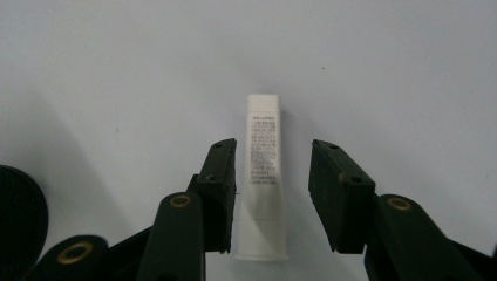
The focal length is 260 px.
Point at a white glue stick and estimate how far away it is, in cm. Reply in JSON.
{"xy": [261, 235], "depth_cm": 12.1}
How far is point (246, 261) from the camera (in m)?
0.140
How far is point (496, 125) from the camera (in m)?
0.161
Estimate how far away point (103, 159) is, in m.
0.159
